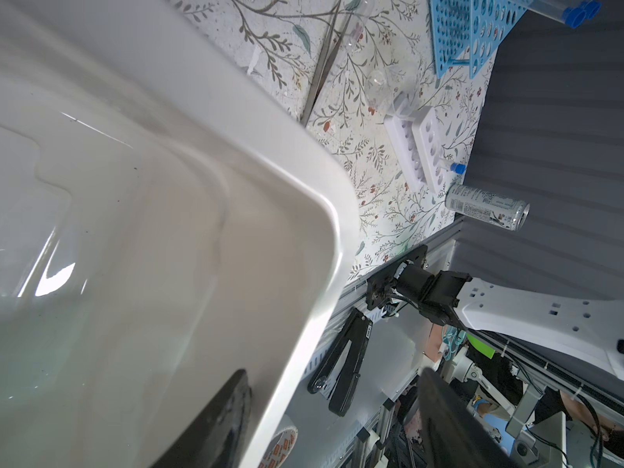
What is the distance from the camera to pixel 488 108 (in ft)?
1.938

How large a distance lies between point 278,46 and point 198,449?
25.5cm

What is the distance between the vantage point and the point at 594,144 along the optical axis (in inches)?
18.19

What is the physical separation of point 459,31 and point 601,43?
0.309 m

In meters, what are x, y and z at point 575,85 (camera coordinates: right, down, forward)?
(0.510, -0.269, 0.465)

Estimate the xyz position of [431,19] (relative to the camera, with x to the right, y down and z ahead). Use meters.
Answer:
(0.157, -0.261, 0.328)

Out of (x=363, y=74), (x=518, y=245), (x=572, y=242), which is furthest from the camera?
(x=518, y=245)

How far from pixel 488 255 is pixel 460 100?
40.4 centimetres

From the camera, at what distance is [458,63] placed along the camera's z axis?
368 millimetres

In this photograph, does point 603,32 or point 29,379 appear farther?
point 603,32

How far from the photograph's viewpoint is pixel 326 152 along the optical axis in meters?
0.077

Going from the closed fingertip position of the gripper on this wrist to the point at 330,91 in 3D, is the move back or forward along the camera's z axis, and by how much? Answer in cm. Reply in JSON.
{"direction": "forward", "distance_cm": 18.1}

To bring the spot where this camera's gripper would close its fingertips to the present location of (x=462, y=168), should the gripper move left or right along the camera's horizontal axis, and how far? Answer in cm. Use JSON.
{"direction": "right", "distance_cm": 20.2}

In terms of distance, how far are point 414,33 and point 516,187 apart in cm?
45.7

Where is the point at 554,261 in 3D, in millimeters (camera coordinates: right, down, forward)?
(557, 58, 556)

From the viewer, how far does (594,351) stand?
0.257 metres

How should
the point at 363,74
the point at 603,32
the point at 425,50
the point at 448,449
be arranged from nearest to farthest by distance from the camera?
1. the point at 448,449
2. the point at 363,74
3. the point at 425,50
4. the point at 603,32

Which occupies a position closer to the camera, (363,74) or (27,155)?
(27,155)

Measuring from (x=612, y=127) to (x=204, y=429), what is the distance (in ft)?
2.391

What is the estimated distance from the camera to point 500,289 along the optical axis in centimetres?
37.2

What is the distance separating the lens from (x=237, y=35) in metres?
0.205

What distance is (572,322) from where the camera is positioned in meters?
0.281

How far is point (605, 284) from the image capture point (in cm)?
49.7

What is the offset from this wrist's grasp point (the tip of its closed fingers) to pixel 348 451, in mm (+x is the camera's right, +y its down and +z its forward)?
(97, 506, 620)

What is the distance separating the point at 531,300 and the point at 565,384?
475 mm

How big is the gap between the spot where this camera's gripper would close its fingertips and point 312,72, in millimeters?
254

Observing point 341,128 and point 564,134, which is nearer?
point 341,128
